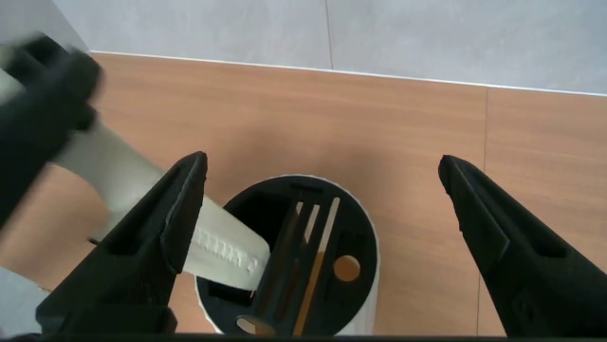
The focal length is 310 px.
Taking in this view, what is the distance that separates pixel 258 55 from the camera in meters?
0.720

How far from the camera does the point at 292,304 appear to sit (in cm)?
22.2

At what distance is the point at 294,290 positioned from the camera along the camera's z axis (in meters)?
0.228

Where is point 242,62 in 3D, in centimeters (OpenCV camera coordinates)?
(-14.3, -26.1, 75.3)

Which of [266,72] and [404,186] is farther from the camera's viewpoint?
[266,72]

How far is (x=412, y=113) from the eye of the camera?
611mm

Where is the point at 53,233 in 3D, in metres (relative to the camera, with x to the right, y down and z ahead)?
(-0.442, 0.113, 0.553)

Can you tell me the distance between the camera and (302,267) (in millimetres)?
237

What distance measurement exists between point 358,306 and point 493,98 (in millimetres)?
535

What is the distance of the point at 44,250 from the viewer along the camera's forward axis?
1.737 feet

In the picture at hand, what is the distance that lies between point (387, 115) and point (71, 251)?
61.6 centimetres

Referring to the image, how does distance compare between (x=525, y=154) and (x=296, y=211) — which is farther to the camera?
(x=525, y=154)

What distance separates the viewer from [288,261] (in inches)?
9.48

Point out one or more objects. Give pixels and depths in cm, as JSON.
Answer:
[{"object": "black slotted insert", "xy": [256, 205], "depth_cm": 28.1}]

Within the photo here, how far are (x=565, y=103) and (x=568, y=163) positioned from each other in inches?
4.86

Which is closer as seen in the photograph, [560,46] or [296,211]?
[296,211]

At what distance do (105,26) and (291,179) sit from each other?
85.3cm

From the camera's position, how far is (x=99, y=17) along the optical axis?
82.1cm
